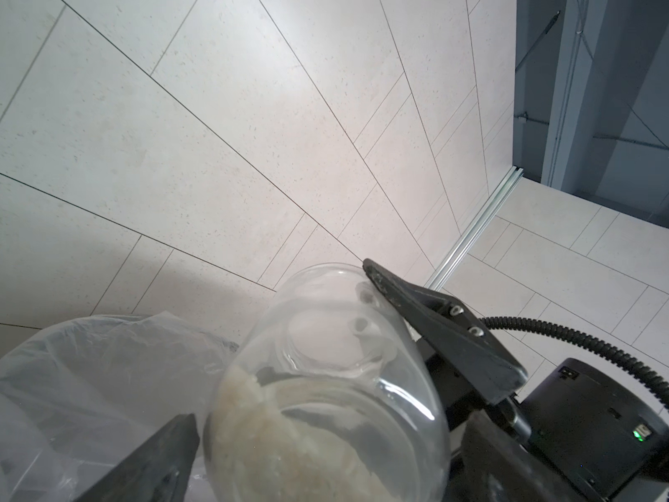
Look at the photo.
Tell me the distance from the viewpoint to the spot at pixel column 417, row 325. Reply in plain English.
It's 14 centimeters away.
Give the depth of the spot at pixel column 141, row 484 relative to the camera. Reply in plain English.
About 6 centimeters from the camera.
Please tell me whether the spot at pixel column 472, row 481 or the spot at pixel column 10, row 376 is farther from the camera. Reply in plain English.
Looks like the spot at pixel column 10, row 376.
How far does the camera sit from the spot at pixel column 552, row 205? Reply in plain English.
I'd say 80 centimeters.
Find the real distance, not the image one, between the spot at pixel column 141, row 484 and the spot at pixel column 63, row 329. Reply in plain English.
approx 20 centimeters
